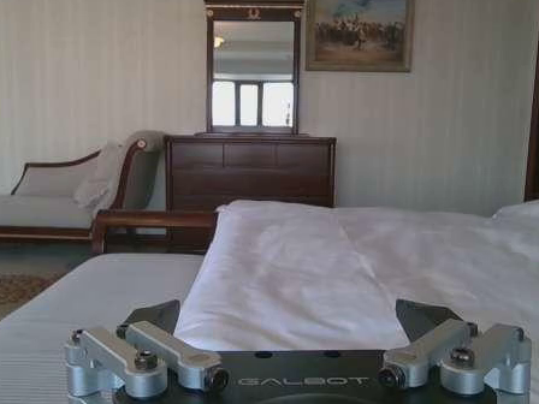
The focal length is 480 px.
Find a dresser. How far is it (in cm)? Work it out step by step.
Position in the image: (214, 170)
Endpoints: (166, 171), (333, 171)
Apparent size = 333 - 166 = 167 px
Physical size ≈ 113.7 cm
Distance from the camera = focal length × physical size / apparent size = 480 × 113.7 / 167 = 326.8 cm
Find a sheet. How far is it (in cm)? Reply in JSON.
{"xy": [294, 275], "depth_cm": 85.2}
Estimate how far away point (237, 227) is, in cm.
133.7
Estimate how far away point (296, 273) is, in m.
0.871
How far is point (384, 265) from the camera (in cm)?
90.5
